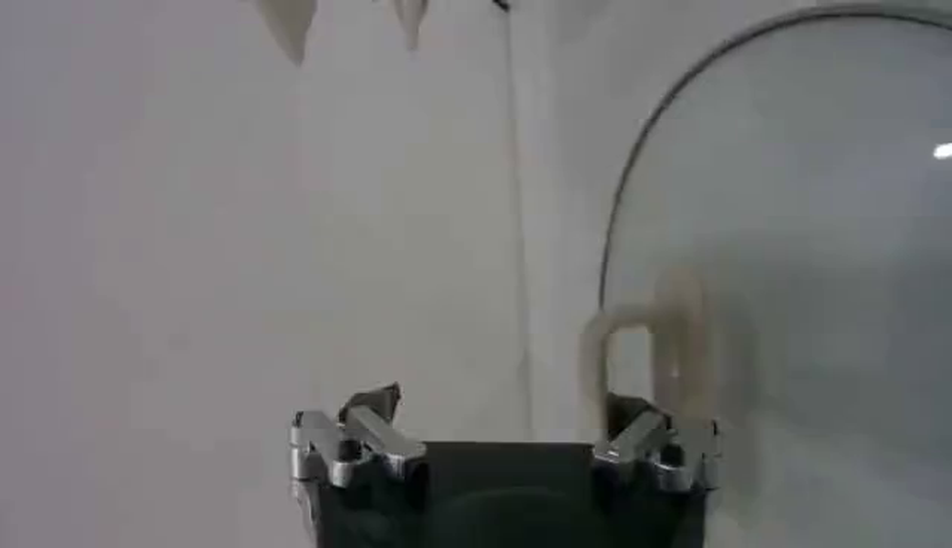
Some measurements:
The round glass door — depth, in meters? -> Approx. 0.176 m
